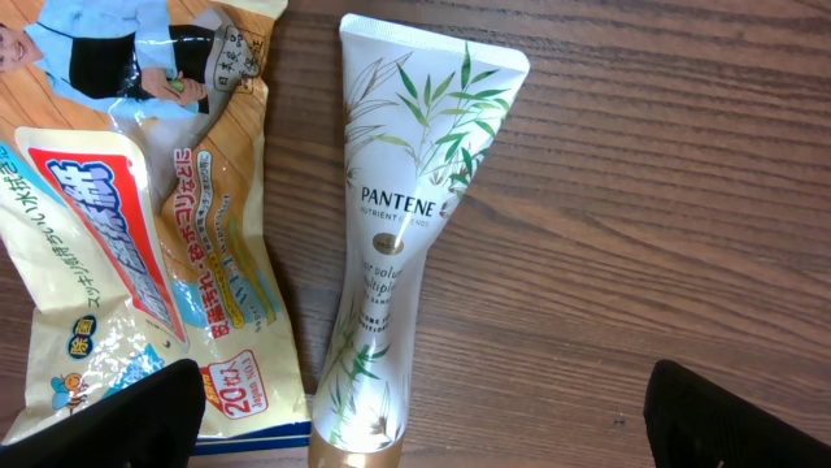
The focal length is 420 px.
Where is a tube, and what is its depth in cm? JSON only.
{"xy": [431, 83], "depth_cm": 16.4}
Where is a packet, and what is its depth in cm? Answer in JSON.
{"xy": [134, 91], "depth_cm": 13.9}
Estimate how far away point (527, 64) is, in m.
0.166
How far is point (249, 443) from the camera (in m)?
0.217
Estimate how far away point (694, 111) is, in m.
0.208
